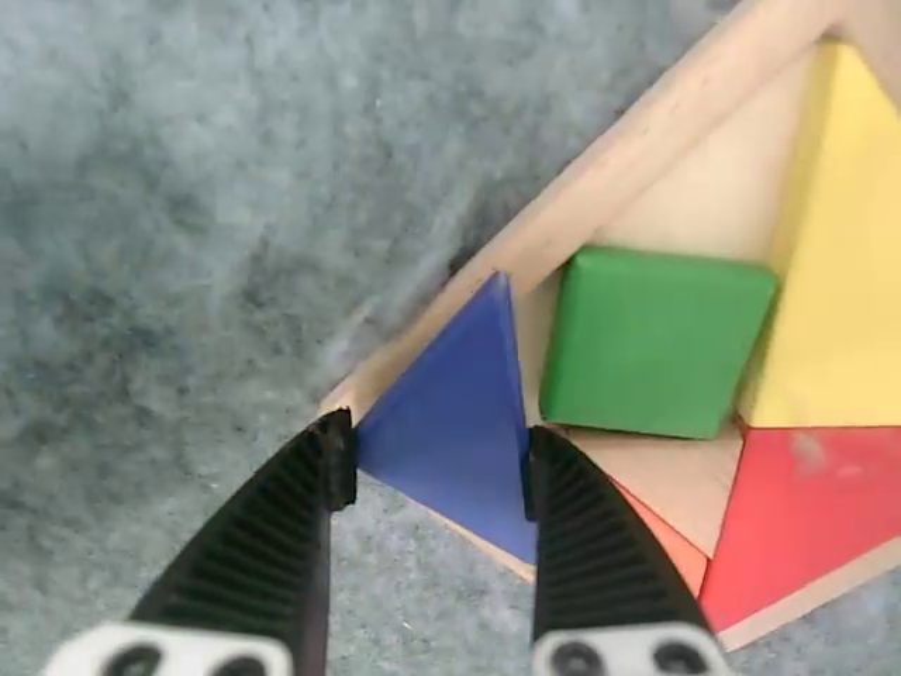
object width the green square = 3.6 cm
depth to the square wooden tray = 10.4 cm
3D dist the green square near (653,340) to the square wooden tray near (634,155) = 3.4 cm
